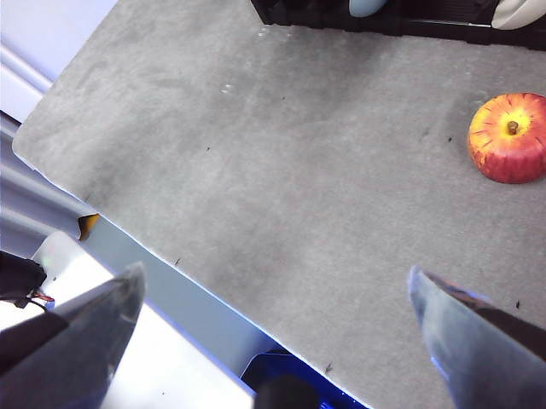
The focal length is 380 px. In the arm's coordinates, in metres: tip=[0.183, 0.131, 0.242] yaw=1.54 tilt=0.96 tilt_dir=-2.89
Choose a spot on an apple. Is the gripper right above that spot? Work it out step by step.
Apple: at (509, 139)
Going straight down, the gripper lands at: (381, 369)
Gap right in the picture: about 0.128 m
Gap up in the picture: about 0.150 m
Picture right, in the arm's axes = (cos(yaw), sin(yaw)) = (cos(1.54), sin(1.54)) = (0.031, 1.000)
Picture up, in the arm's axes = (-sin(yaw), cos(yaw)) = (-1.000, 0.031)
Move = gap right * picture right + gap up * picture up = 0.128 * (0.031, 1.000) + 0.150 * (-1.000, 0.031) = (-0.146, 0.133) m
Goal = tip + move = (0.183, 0.131) + (-0.146, 0.133) = (0.037, 0.264) m
Distance to move = sqrt((-0.146)^2 + 0.133^2) = 0.197 m
Lined up (within 0.02 m)? 0.197 >= 0.02, so no
